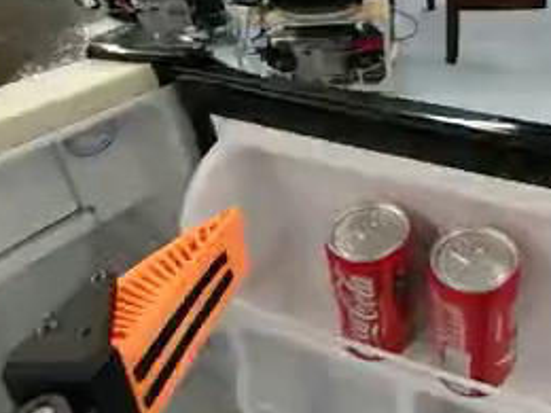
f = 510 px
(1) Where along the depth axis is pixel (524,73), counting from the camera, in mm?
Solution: 1882
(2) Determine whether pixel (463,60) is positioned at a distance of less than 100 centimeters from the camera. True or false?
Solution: False
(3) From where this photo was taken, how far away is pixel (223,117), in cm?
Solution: 39.3
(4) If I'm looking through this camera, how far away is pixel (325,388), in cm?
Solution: 46.5
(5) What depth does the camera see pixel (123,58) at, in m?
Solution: 0.414
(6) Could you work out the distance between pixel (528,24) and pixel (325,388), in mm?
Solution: 2421
